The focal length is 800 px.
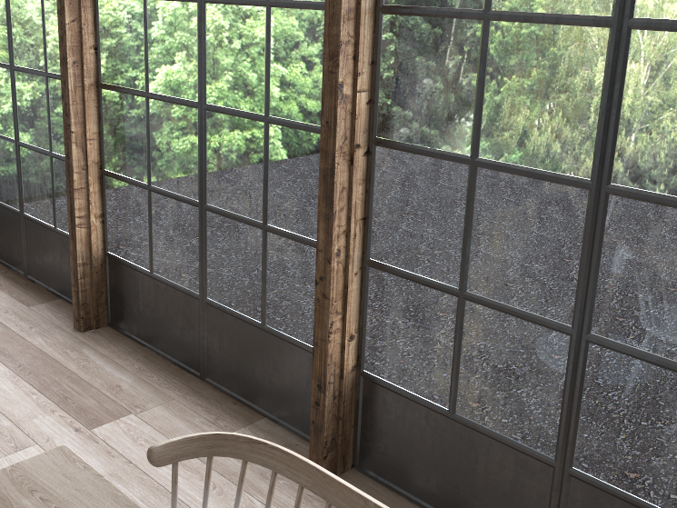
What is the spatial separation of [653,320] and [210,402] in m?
2.03

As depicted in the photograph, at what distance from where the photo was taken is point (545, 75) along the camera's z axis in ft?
7.26

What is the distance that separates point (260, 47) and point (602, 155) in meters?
1.41

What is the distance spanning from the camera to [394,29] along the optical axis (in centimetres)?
254

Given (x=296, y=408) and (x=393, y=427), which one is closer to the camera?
(x=393, y=427)

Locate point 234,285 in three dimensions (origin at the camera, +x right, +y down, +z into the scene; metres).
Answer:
(-0.44, 0.13, 3.41)

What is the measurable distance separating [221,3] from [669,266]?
1.94 m

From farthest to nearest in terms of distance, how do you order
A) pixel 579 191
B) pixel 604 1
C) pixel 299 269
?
pixel 299 269 > pixel 579 191 > pixel 604 1

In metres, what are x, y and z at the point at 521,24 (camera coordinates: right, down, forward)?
(0.51, -0.65, 2.23)

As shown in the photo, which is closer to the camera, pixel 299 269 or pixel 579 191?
pixel 579 191

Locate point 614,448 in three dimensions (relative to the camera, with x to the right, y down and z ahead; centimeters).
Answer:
(78, 55, 232)

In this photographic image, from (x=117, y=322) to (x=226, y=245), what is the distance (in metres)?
1.11

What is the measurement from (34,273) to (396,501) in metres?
2.84

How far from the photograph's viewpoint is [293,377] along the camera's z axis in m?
3.26

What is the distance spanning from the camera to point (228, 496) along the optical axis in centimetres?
292

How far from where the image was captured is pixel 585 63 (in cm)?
213

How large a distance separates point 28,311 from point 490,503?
9.31 feet

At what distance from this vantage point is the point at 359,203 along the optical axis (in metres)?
2.76

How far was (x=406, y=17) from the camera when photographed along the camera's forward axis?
2.50 m

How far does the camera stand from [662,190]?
2062 millimetres

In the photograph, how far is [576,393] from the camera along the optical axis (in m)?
2.36

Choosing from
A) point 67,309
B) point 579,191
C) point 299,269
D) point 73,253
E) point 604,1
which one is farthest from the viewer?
point 67,309

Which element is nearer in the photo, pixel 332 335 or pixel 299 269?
pixel 332 335
